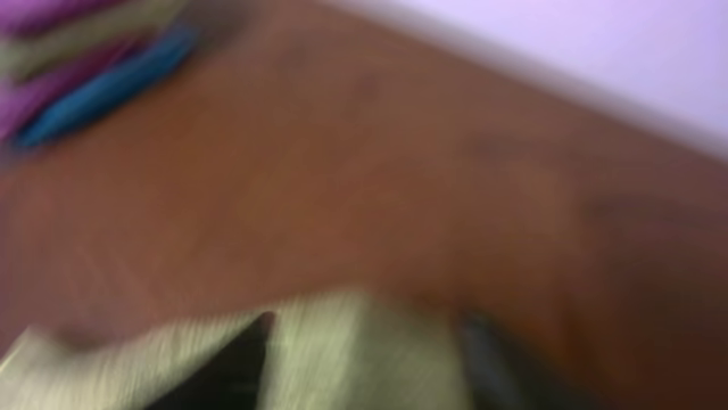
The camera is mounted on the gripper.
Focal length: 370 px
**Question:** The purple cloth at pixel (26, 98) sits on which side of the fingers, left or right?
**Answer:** left

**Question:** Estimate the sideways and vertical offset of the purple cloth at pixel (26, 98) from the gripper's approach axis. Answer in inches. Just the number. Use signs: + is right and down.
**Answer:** (-9.9, -1.1)

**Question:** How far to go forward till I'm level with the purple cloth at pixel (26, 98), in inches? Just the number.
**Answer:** 8.2

